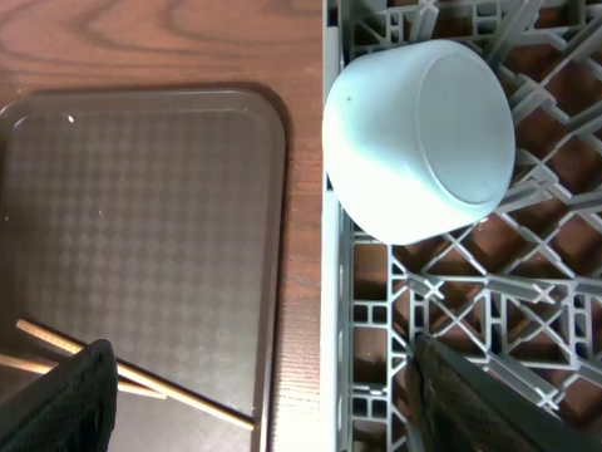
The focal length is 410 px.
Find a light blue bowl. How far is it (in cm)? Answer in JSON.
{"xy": [419, 138], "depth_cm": 19.8}
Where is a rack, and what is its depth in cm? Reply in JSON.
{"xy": [341, 328], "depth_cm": 24.4}
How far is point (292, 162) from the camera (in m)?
0.33
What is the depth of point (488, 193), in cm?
21.6
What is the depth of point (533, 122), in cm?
28.7
